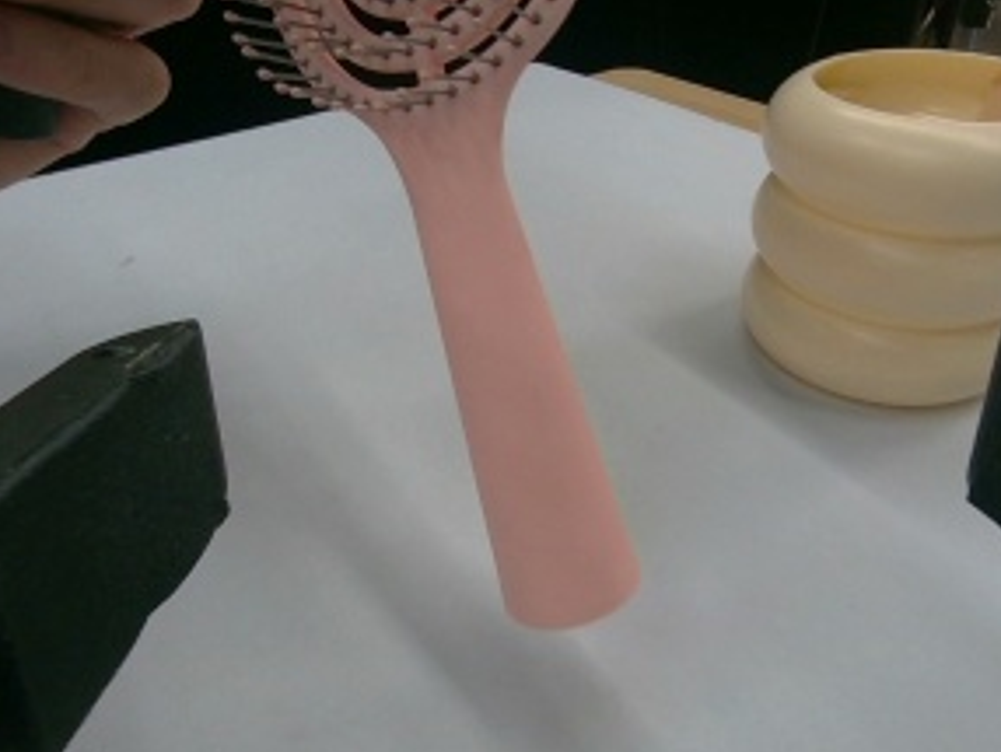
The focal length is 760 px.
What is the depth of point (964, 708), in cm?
17.7
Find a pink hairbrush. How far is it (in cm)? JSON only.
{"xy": [397, 33], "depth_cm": 13.4}
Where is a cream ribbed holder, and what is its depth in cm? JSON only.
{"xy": [936, 148], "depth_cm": 20.9}
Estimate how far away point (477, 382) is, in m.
0.15
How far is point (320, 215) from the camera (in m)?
0.41
